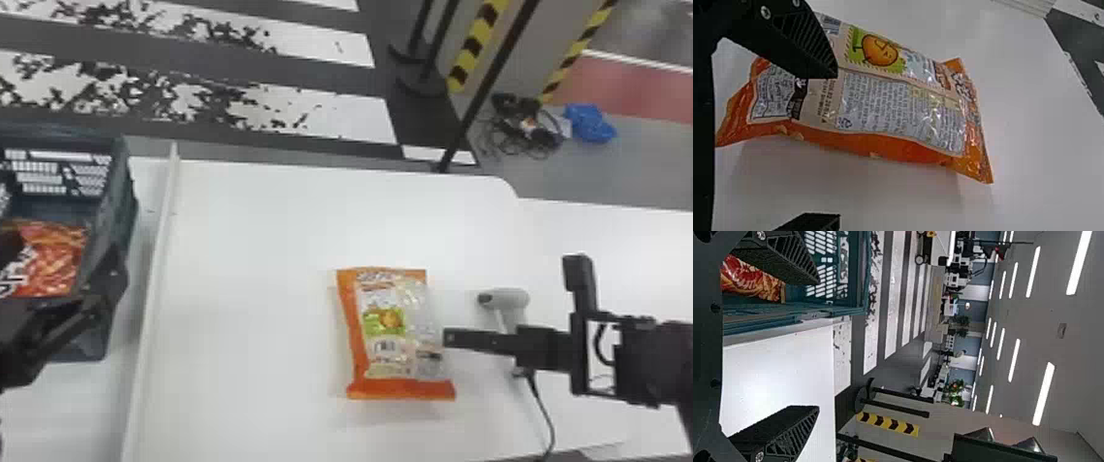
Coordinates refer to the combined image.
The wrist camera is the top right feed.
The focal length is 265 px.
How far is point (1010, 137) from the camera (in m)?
0.35
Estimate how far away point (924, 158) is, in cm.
23.8
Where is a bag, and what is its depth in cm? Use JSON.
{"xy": [899, 109], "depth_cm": 21.9}
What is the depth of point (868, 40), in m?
0.23
